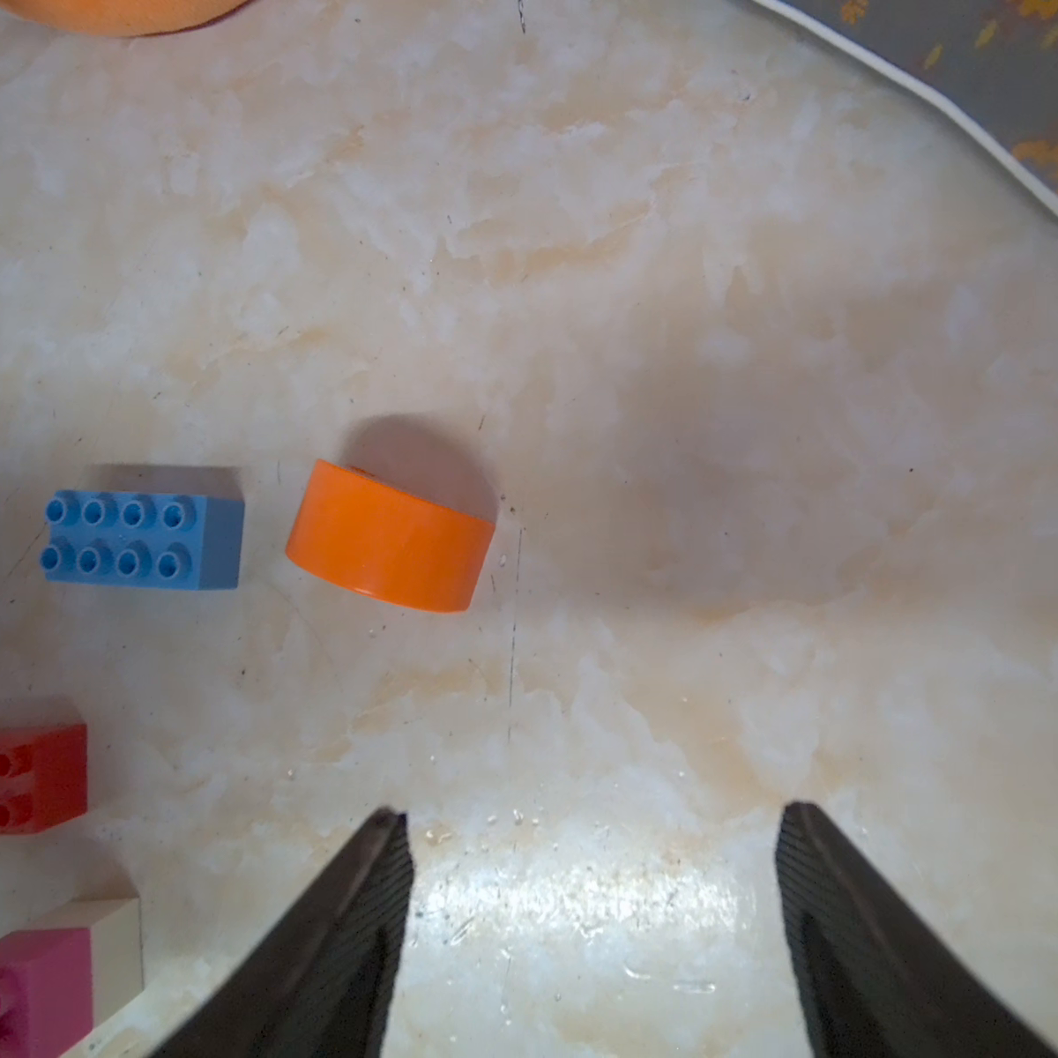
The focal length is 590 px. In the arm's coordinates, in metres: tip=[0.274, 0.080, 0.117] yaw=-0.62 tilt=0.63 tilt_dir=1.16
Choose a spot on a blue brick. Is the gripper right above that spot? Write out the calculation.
Blue brick: pixel (125, 538)
Spot straight below the gripper: (637, 730)
Error right in the picture ≈ -0.184 m
Error up in the picture ≈ 0.060 m
Picture right, in the arm's axes = (cos(yaw), sin(yaw)) = (cos(-0.62), sin(-0.62)) = (0.814, -0.581)
Picture up, in the arm's axes = (-sin(yaw), cos(yaw)) = (0.581, 0.814)
Move = error right × picture right + error up × picture up = -0.184 × (0.814, -0.581) + 0.060 × (0.581, 0.814) = (-0.115, 0.156) m
Goal = tip + move = (0.274, 0.080) + (-0.115, 0.156) = (0.159, 0.236) m
Length of the move = √((-0.115)² + 0.156²) = 0.194 m
Lined up (within 0.02 m)? 0.194 ≥ 0.02, so no
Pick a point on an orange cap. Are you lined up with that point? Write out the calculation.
Orange cap: pixel (390, 545)
Spot straight below the gripper: (637, 730)
Error right in the picture ≈ -0.074 m
Error up in the picture ≈ 0.055 m
Picture right, in the arm's axes = (cos(yaw), sin(yaw)) = (cos(-0.62), sin(-0.62)) = (0.814, -0.581)
Picture up, in the arm's axes = (-sin(yaw), cos(yaw)) = (0.581, 0.814)
Move = error right × picture right + error up × picture up = -0.074 × (0.814, -0.581) + 0.055 × (0.581, 0.814) = (-0.028, 0.088) m
Goal = tip + move = (0.274, 0.080) + (-0.028, 0.088) = (0.246, 0.168) m
Length of the move = √((-0.028)² + 0.088²) = 0.092 m
Lined up (within 0.02 m)? 0.092 ≥ 0.02, so no
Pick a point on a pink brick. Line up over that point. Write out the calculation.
Pink brick: pixel (26, 982)
Spot straight below the gripper: (637, 730)
Error right in the picture ≈ -0.188 m
Error up in the picture ≈ -0.071 m
Picture right, in the arm's axes = (cos(yaw), sin(yaw)) = (cos(-0.62), sin(-0.62)) = (0.814, -0.581)
Picture up, in the arm's axes = (-sin(yaw), cos(yaw)) = (0.581, 0.814)
Move = error right × picture right + error up × picture up = -0.188 × (0.814, -0.581) + (-0.071) × (0.581, 0.814) = (-0.194, 0.051) m
Goal = tip + move = (0.274, 0.080) + (-0.194, 0.051) = (0.080, 0.131) m
Length of the move = √((-0.194)² + 0.051²) = 0.201 m
Already lined up (within 0.02 m)? 0.201 ≥ 0.02, so no
